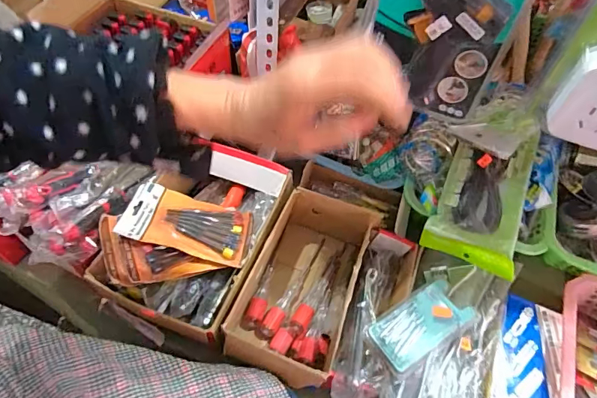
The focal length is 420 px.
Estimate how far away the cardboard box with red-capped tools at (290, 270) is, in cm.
58.1
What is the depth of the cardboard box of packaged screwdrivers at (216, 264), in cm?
58.3
